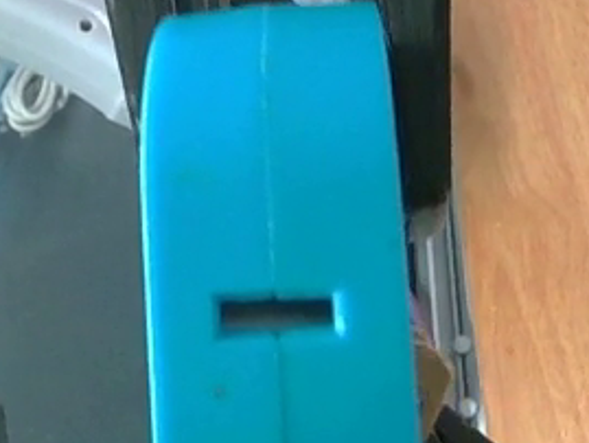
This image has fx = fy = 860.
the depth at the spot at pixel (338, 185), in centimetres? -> Approximately 5.5 centimetres.
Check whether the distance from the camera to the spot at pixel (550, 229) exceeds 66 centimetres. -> No.
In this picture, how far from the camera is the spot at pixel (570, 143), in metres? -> Approximately 0.416 metres.
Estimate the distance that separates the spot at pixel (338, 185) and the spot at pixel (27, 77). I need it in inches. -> Approximately 30.6 inches.
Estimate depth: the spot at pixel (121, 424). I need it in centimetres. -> Approximately 53.5 centimetres.
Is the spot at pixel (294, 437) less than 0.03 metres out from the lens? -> No.
